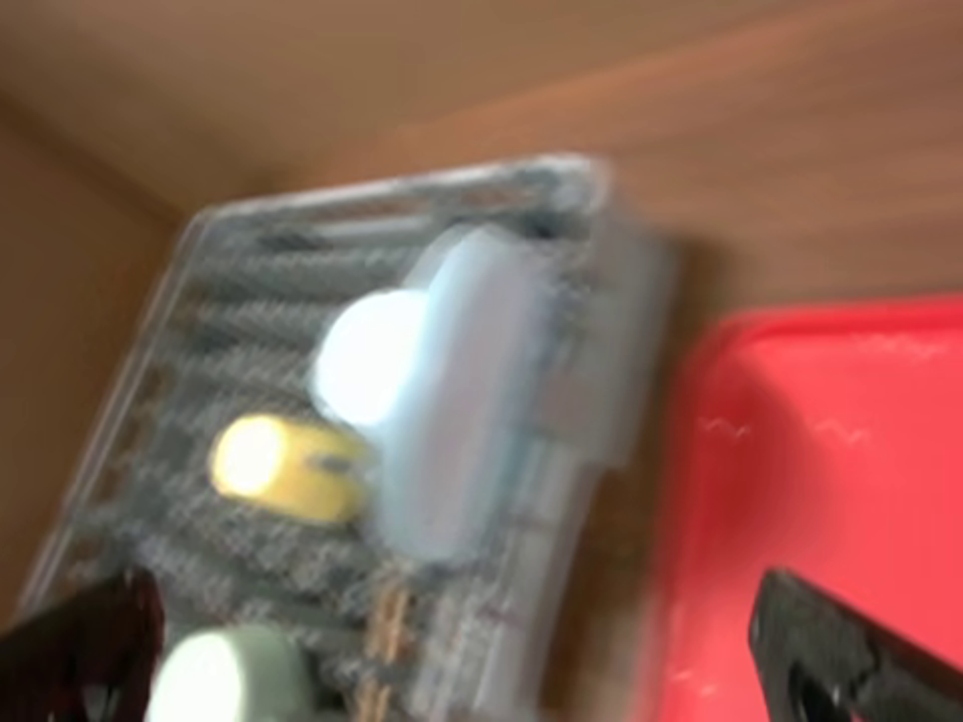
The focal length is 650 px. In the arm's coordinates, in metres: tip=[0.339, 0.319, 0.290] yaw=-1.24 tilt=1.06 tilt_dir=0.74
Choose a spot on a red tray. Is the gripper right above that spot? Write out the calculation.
Red tray: pixel (887, 444)
Spot straight below the gripper: (822, 678)
Gap right in the picture: about 0.057 m
Gap up in the picture: about 0.107 m
Picture right, in the arm's axes = (cos(yaw), sin(yaw)) = (cos(-1.24), sin(-1.24)) = (0.325, -0.946)
Picture up, in the arm's axes = (-sin(yaw), cos(yaw)) = (0.946, 0.325)
Move = gap right * picture right + gap up * picture up = 0.057 * (0.325, -0.946) + 0.107 * (0.946, 0.325) = (0.120, -0.019) m
New position = tip + move = (0.339, 0.319) + (0.120, -0.019) = (0.459, 0.300) m
Distance to move = sqrt(0.120^2 + (-0.019)^2) = 0.121 m
Lined up (within 0.02 m)? 0.121 >= 0.02, so no
